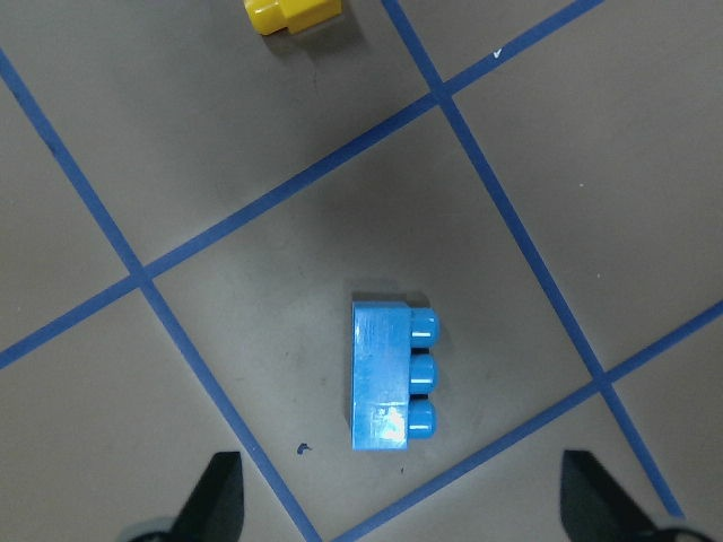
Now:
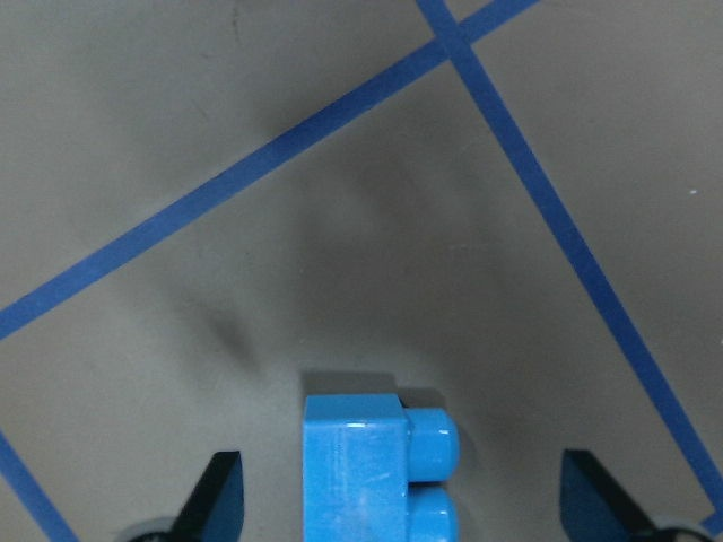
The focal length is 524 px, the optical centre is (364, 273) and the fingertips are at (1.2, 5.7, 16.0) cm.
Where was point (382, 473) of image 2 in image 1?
[397, 341]
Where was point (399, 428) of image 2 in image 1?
[406, 316]
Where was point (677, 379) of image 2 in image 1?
[570, 297]
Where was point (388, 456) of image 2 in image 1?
[400, 332]
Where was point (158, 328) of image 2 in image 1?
[266, 260]
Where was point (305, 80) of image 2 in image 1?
[354, 116]
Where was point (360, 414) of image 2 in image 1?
[385, 308]
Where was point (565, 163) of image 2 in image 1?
[506, 167]
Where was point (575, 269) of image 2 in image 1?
[510, 229]
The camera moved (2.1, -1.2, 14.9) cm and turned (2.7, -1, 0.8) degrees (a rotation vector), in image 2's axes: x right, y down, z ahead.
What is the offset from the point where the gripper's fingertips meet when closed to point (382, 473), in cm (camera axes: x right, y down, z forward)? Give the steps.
In image 1: (397, 341)
Lens distortion: small
Without the rotation = (397, 341) rotated by (-2.7, 1, -0.8) degrees = (408, 366)
Parallax in y = 366 − 473 = -107 px
Pixels from centre = 366 − 273 = 93 px
Depth = (focal length × move down − pixels from centre × move ahead) / parallax = (524 × (-1.2) − 93 × 14.9) / (-107) = (-628.8 − 1385.7) / (-107) = -2014.5 / (-107) = 18.8 cm
Right of the camera = (x − centre x) × depth / focal length = (382 − 364) × 18.8 / 524 = 0.6 cm
Down from the camera = (y − centre y) × depth / focal length = (473 − 273) × 18.8 / 524 = 7.2 cm
Offset = (right, down, depth) − fingertips = (0.6, 7.2, 18.8) − (1.2, 5.7, 16.0) = (-0.6, 1.5, 2.8) cm
Would closing now pinch that exact spot? no
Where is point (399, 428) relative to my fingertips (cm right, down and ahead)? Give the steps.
In image 1: (406, 316)
Lens distortion: small
Without the rotation = (406, 316) rotated by (-2.7, 1, -0.8) degrees = (416, 340)
Parallax in y = 340 − 428 = -88 px
Pixels from centre = 340 − 273 = 67 px
Depth = (focal length × move down − pixels from centre × move ahead) / parallax = (524 × (-1.2) − 67 × 14.9) / (-88) = (-628.8 − 998.3) / (-88) = -1627.1 / (-88) = 18.5 cm
Right of the camera = (x − centre x) × depth / focal length = (399 − 364) × 18.5 / 524 = 1.2 cm
Down from the camera = (y − centre y) × depth / focal length = (428 − 273) × 18.5 / 524 = 5.5 cm
Offset = (right, down, depth) − fingertips = (1.2, 5.5, 18.5) − (1.2, 5.7, 16.0) = (0.0, -0.2, 2.5) cm
Would closing now pinch that exact spot? no
